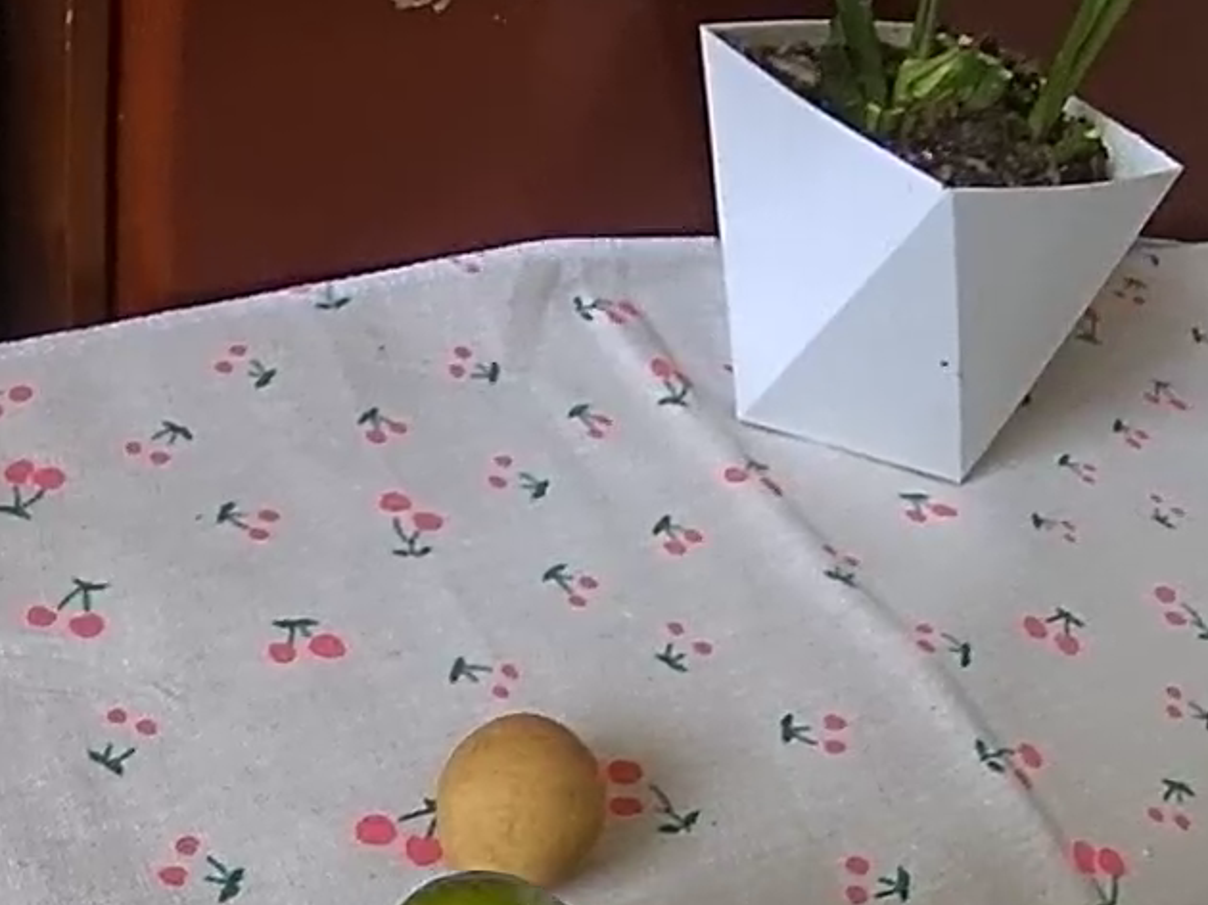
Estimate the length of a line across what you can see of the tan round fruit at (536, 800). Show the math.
True size ≈ 2.7 cm
Edges: (437, 780), (608, 815)
Size in the image = √((608 − 437)² + (815 − 780)²) = 175 px
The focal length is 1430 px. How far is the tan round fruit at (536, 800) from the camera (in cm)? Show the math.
Distance = focal length × true size / size in the image = 1430 × 2.7 / 175 = 22.1 cm
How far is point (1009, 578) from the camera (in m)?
0.31
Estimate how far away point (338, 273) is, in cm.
33.7
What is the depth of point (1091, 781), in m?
0.27
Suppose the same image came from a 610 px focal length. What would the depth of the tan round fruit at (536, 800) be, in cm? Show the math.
Distance = focal length × true size / size in the image = 610 × 2.7 / 175 = 9.4 cm
